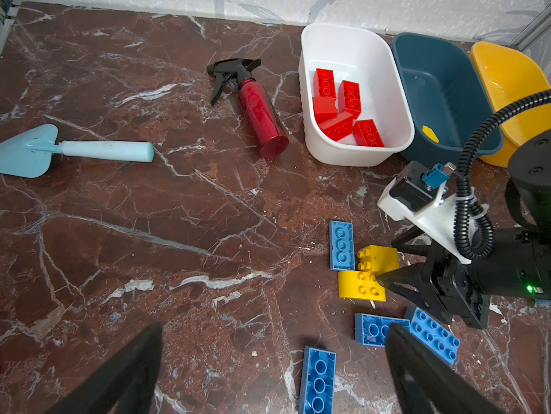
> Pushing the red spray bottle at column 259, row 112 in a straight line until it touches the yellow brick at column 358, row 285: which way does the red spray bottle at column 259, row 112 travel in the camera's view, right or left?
right
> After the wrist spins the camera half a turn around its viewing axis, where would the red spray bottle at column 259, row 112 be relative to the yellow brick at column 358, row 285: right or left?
right
